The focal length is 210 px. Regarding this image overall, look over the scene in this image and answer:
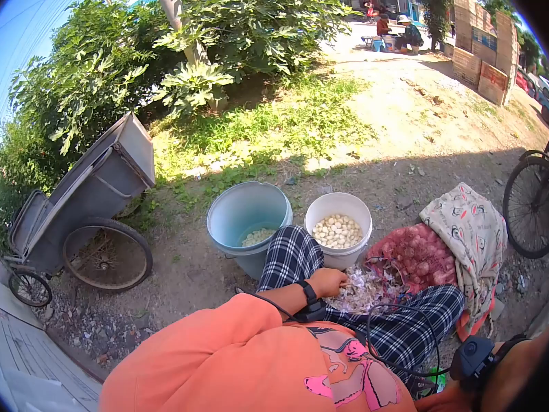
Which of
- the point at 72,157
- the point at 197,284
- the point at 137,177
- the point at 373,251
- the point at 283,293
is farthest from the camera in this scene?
the point at 72,157

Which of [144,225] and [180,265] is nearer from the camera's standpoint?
[180,265]

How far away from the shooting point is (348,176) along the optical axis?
1222mm

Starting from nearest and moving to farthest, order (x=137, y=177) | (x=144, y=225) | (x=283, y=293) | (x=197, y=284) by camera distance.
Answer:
(x=283, y=293), (x=137, y=177), (x=197, y=284), (x=144, y=225)

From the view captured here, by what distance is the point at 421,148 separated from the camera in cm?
124.9

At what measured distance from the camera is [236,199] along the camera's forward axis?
820mm

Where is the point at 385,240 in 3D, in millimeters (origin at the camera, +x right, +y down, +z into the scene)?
(509, 156, 867)

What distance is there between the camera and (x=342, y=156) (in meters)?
1.324

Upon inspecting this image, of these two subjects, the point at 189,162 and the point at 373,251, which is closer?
the point at 373,251

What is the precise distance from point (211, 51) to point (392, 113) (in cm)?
220.7

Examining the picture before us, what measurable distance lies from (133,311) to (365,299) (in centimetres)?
119.3

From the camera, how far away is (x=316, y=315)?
1.377 feet

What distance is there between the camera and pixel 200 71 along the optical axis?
128.9cm

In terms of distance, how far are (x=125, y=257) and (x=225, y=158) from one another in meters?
1.068

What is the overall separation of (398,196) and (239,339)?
1105mm

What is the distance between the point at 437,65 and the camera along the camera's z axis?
1883 millimetres

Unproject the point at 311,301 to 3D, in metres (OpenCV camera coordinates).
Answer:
(0.084, 0.210, 0.431)

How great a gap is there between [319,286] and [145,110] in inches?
134.81

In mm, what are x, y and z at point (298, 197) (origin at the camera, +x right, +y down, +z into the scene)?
(134, -47, 1207)

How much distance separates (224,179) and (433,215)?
1.245m

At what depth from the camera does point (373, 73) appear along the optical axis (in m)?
1.991

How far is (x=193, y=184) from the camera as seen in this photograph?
4.766 ft

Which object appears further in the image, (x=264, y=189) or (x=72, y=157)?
(x=72, y=157)
